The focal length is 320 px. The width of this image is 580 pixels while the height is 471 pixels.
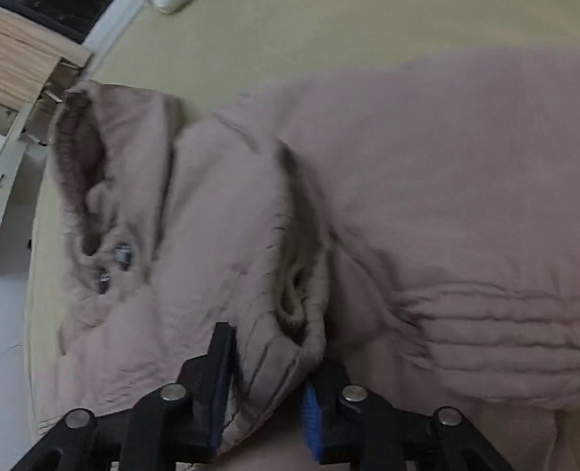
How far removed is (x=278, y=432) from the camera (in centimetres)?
13.1

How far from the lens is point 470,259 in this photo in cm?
11.1

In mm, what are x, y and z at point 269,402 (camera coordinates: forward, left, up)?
(96, 6, -55)

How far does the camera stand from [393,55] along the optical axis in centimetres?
18.9

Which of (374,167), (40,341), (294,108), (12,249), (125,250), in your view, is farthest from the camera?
(12,249)

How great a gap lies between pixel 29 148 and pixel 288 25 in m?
2.408

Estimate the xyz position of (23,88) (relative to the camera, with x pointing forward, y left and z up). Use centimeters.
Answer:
(187.4, 228.6, 135.2)

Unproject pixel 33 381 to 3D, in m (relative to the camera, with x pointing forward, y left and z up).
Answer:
(0.486, 0.560, -0.321)

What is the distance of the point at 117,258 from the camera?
0.914 ft

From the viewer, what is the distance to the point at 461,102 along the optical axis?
134 millimetres

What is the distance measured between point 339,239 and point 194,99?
287 mm

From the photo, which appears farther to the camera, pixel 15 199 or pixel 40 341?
pixel 15 199

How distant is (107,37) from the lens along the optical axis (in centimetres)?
193.5

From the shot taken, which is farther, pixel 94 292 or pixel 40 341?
pixel 40 341

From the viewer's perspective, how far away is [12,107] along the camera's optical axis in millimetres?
1910

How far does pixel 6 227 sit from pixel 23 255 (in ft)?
0.881

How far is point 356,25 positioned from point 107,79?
2.934ft

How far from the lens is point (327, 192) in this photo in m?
0.161

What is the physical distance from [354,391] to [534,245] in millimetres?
88

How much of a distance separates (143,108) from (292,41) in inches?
7.27

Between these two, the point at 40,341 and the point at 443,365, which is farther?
the point at 40,341

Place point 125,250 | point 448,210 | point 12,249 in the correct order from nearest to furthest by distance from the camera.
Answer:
point 448,210, point 125,250, point 12,249

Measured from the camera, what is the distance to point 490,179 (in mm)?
117
